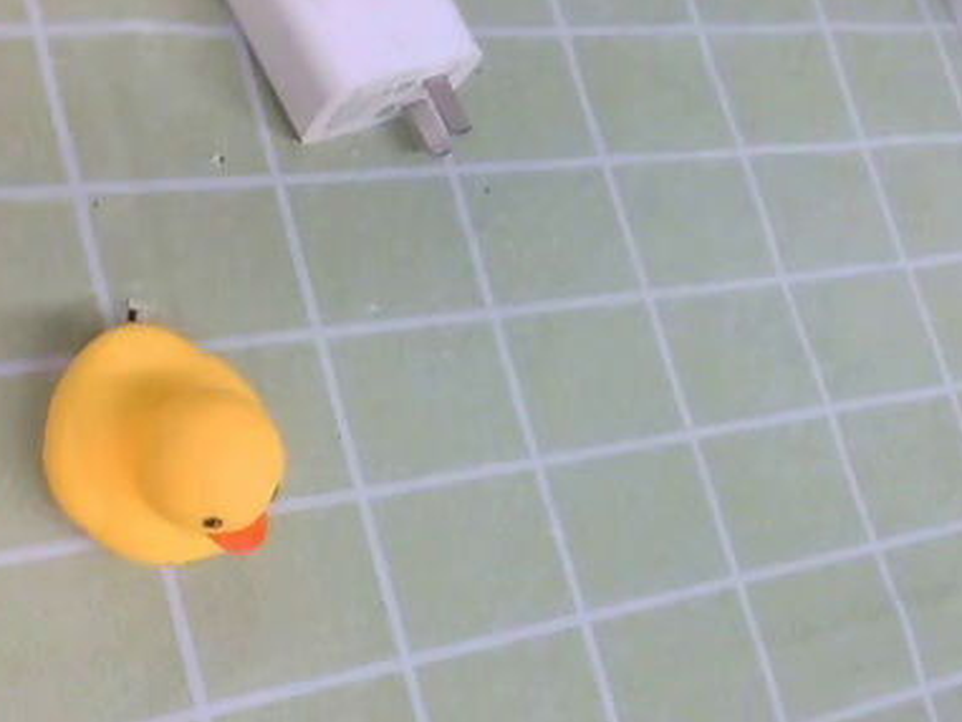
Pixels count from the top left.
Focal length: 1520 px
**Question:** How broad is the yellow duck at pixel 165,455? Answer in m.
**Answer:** 0.050 m

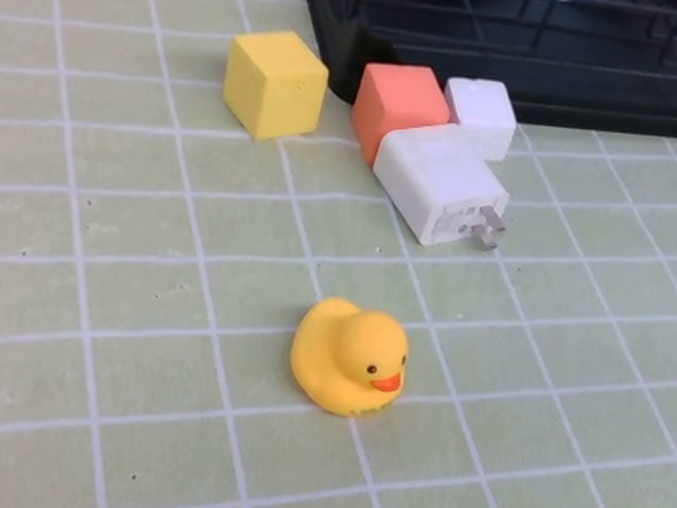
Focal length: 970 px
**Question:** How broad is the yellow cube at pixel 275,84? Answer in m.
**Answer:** 0.049 m

